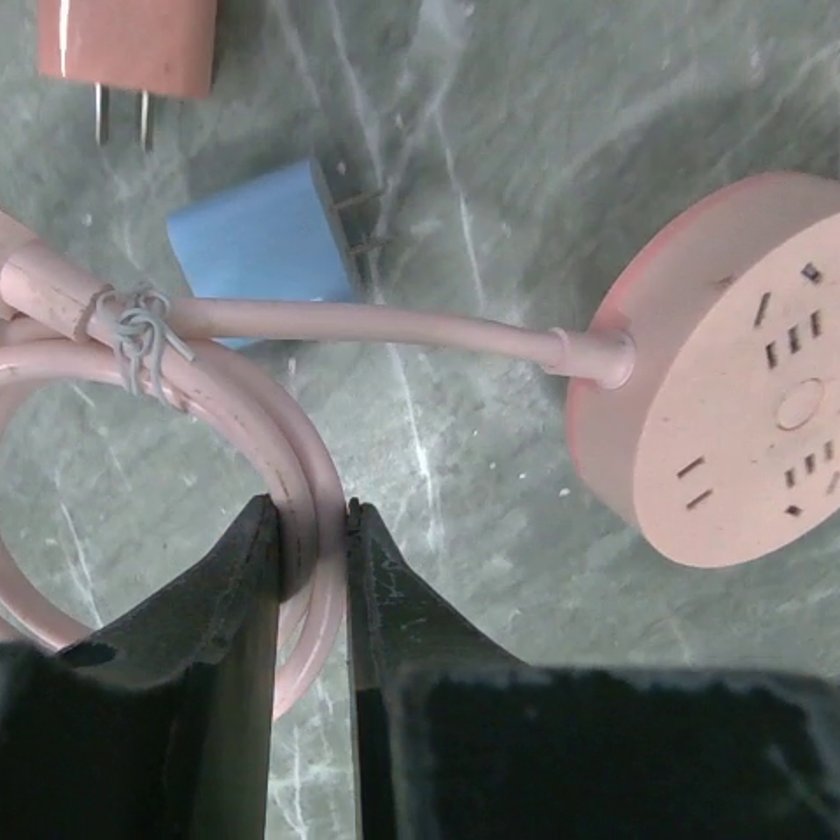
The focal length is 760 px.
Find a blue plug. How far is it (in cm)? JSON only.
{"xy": [261, 249], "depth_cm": 19.9}
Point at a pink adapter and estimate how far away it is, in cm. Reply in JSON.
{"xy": [751, 366], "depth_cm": 17.1}
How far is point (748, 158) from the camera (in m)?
0.21
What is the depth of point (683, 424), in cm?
17.1
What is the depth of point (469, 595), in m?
0.27
